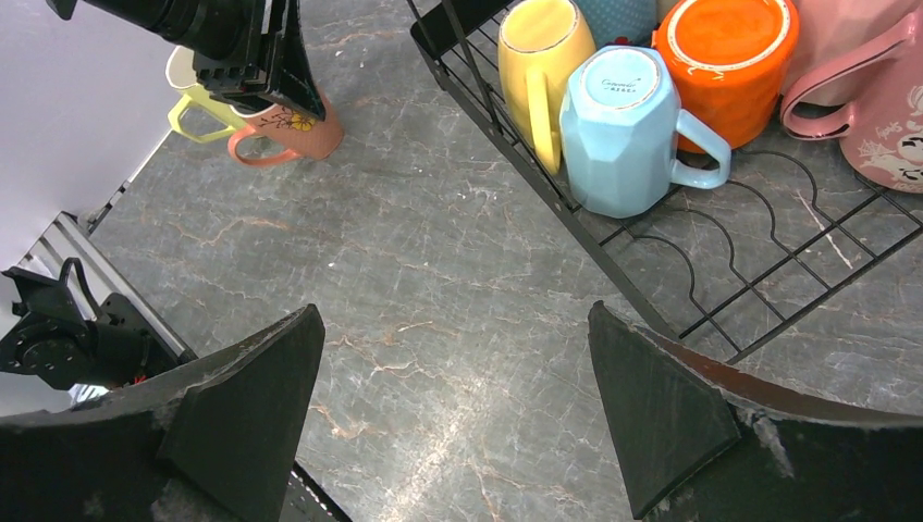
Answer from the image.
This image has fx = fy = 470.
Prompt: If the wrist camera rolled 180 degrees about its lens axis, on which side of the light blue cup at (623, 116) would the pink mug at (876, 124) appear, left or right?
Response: left

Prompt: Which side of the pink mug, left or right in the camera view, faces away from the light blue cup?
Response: right

